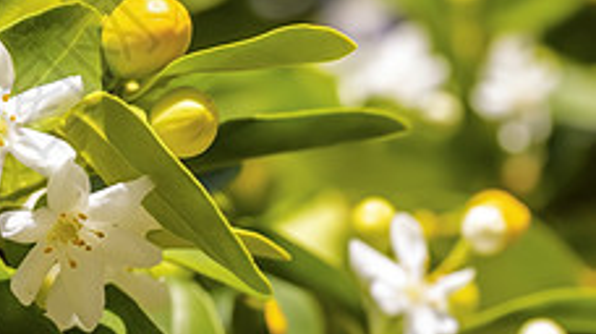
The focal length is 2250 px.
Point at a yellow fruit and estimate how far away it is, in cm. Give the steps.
Pixel: (145, 32)
Edges: (108, 63), (181, 3)
Size in the image = sqrt((181 - 108)^2 + (63 - 3)^2) = 94 px
True size ≈ 1.6 cm
Depth = focal length * true size / size in the image = 2250 * 1.6 / 94 = 38.3 cm
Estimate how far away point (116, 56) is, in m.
0.38
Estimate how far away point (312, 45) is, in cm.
36.5
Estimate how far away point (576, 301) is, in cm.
45.6
